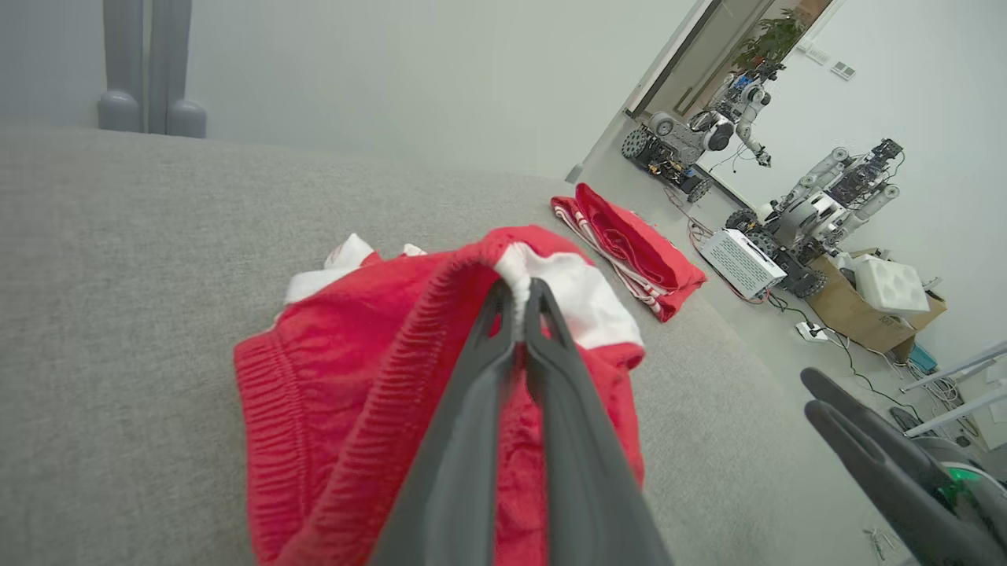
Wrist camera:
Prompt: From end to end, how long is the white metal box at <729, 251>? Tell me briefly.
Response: That's around 34.4 centimetres.

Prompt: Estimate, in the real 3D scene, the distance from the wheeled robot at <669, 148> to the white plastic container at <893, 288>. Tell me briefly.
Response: Around 151.0 centimetres, point to point.

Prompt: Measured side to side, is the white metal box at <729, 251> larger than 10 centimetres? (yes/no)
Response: yes

